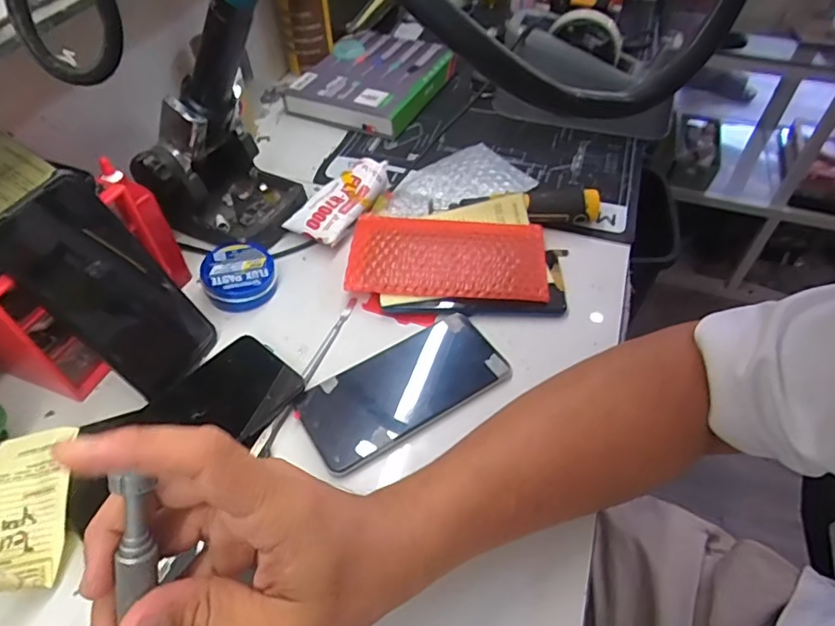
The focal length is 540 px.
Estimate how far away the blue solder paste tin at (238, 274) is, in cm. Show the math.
Endpoints: (199, 278), (277, 278)
Physical span: about 7.0 cm
Span in pixels = 277 - 199 = 78 px
Distance from the camera = focal length * physical span / span in pixels = 540 * 7.0 / 78 = 48.5 cm
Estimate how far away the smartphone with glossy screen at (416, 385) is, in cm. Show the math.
Endpoints: (311, 441), (487, 340)
Physical span: about 15.7 cm
Span in pixels = sqrt((487 - 311)^2 + (441 - 340)^2) = 203 px
Distance from the camera = focal length * physical span / span in pixels = 540 * 15.7 / 203 = 41.8 cm
